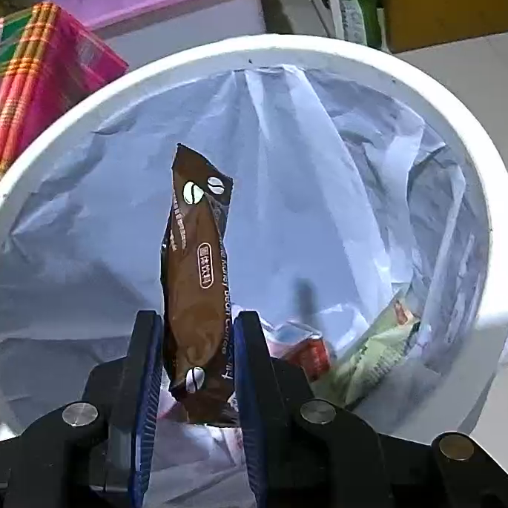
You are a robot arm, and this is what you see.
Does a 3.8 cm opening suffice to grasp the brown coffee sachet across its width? yes
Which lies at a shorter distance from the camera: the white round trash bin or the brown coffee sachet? the brown coffee sachet
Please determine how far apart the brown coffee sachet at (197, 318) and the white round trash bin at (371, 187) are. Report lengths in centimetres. 16.4 cm
